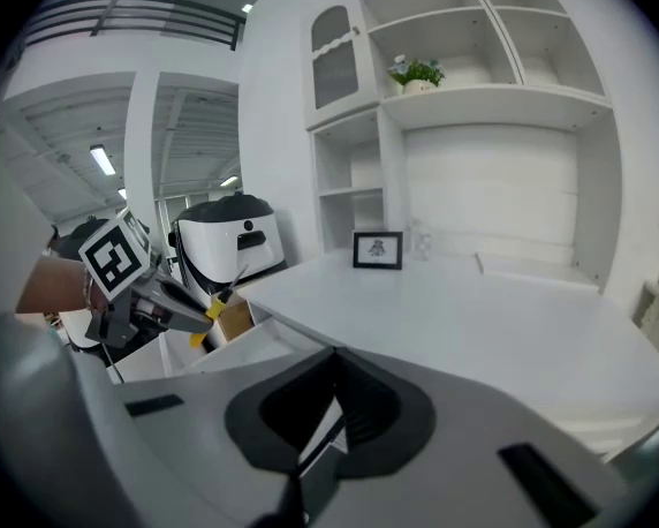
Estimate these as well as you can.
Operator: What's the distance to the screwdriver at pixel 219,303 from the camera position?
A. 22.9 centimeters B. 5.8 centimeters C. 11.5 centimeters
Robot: A.
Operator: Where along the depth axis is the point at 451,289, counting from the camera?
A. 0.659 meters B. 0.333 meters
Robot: B.
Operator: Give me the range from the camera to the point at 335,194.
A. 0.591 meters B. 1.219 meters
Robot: A.
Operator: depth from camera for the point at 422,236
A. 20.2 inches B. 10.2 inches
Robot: A.
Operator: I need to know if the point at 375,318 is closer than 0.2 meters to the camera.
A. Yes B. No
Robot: B.
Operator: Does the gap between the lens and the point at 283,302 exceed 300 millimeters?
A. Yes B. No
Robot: A.
